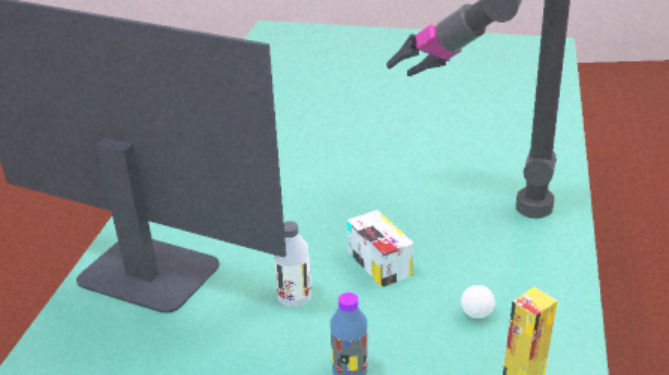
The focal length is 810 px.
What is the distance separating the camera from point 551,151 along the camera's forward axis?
1.56 m

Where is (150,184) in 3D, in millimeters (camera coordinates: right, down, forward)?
(-307, -4, 1376)

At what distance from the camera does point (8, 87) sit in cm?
140.9

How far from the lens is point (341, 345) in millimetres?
1215

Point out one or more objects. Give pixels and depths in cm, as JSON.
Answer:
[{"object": "bottle", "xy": [294, 269], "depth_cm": 136.9}, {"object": "box", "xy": [380, 248], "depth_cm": 142.2}, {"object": "ball", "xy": [478, 302], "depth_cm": 133.7}]

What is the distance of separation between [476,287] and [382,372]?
22.3 cm

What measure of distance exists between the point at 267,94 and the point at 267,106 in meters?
0.02

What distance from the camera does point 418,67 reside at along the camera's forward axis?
1577mm

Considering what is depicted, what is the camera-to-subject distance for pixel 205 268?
149.8cm

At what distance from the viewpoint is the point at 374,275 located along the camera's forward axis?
146.2cm

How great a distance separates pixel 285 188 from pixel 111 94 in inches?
20.45

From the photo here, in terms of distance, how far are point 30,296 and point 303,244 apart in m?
1.38

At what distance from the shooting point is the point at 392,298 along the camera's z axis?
142.4cm

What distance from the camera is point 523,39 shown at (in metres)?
2.41

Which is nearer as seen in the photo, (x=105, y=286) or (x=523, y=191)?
(x=105, y=286)

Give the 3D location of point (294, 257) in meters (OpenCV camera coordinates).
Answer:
(-0.067, 0.118, 1.357)

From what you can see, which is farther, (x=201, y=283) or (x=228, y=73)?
(x=201, y=283)

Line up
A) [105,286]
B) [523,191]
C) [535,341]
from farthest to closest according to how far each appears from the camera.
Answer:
[523,191], [105,286], [535,341]
